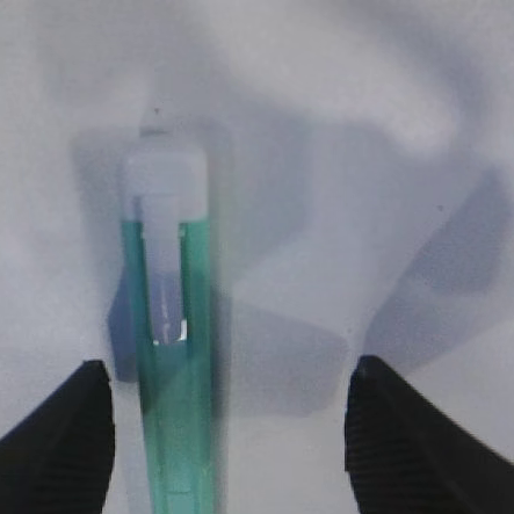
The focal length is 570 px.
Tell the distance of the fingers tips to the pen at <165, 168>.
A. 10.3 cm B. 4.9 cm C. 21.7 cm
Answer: B
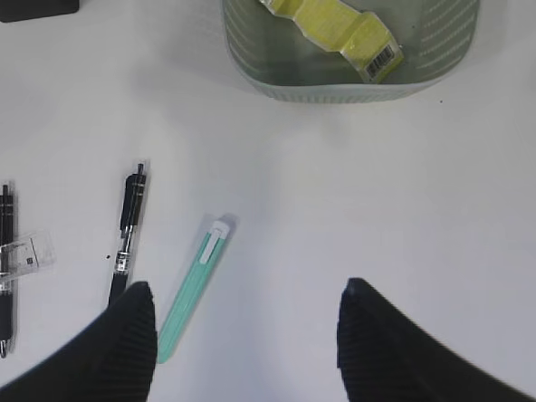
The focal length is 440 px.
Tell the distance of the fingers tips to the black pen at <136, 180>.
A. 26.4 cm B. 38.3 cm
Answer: A
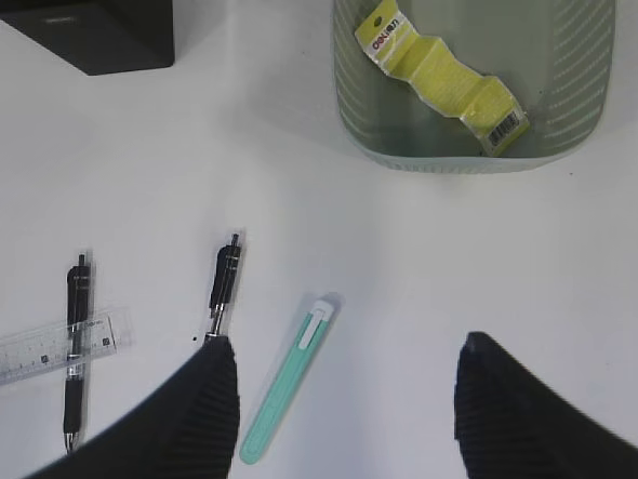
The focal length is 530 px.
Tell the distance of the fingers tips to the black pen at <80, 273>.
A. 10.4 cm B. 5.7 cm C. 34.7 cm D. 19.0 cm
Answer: C
